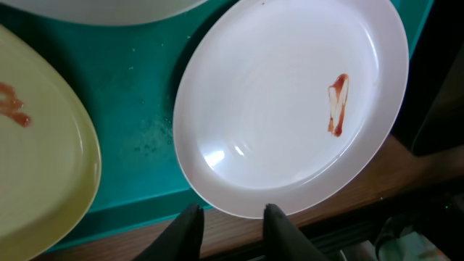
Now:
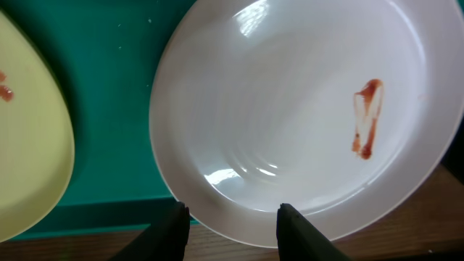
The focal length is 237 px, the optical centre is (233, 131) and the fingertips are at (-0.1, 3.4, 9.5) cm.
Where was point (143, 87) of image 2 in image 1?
[156, 99]
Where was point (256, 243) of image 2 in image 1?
[254, 215]
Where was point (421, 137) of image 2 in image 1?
[377, 115]
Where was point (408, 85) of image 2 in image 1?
[366, 76]
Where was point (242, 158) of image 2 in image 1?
[240, 144]
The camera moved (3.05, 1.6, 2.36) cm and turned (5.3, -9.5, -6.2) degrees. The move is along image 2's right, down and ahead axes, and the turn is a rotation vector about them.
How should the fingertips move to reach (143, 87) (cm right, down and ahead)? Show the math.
In image 1: (156, 99)
Lens distortion: small
Without the rotation = (156, 99) rotated by (-5.3, 9.5, 6.2) degrees = (201, 116)
Parallax in x = 201 - 143 = 58 px
Pixels from centre = 201 - 233 = -32 px
Depth = (focal length * move right - pixels from centre * move ahead) / parallax = (237 * 3.05 - (-32) * 2.36) / 58 = (722.85 - (-75.52)) / 58 = 798.37 / 58 = 13.8 cm
Right of the camera = (x - centre x) * depth / focal length = (143 - 233) * 13.8 / 237 = -5.2 cm
Down from the camera = (y - centre y) * depth / focal length = (87 - 131) * 13.8 / 237 = -2.6 cm
From the fingertips = (right, down, depth) - fingertips = (-5.2, -2.6, 13.8) - (-0.1, 3.4, 9.5) = (-5.1, -6.0, 4.3) cm
Is that point where the fingertips would close? no
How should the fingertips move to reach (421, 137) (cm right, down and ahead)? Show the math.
In image 1: (377, 115)
Lens distortion: small
Without the rotation = (377, 115) rotated by (-5.3, 9.5, 6.2) degrees = (437, 156)
Parallax in y = 156 - 137 = 19 px
Pixels from centre = 156 - 131 = 25 px
Depth = (focal length * move down - pixels from centre * move ahead) / parallax = (237 * 1.6 - 25 * 2.36) / 19 = (379.2 - 59) / 19 = 320.2 / 19 = 16.9 cm
Right of the camera ≈ 13.7 cm
Down from the camera ≈ 0.4 cm
From the fingertips = (right, down, depth) - fingertips = (13.7, 0.4, 16.9) - (-0.1, 3.4, 9.5) = (13.8, -3.0, 7.4) cm
Is that point where the fingertips would close? no
